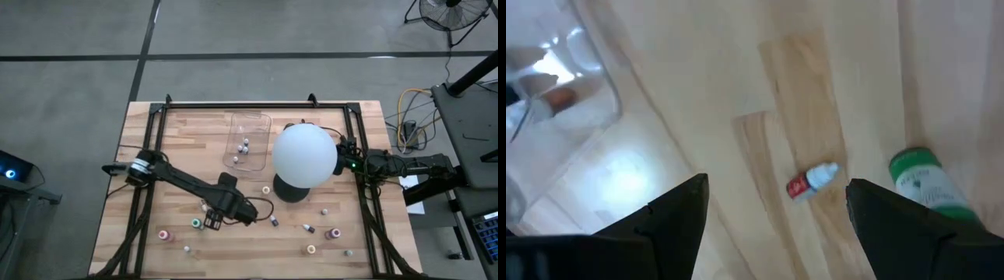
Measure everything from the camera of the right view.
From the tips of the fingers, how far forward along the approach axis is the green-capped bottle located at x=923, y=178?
~4.9 centimeters

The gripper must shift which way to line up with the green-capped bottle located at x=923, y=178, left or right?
right

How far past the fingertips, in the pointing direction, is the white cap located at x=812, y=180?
~8.6 centimeters

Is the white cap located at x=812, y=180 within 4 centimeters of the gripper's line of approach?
nope

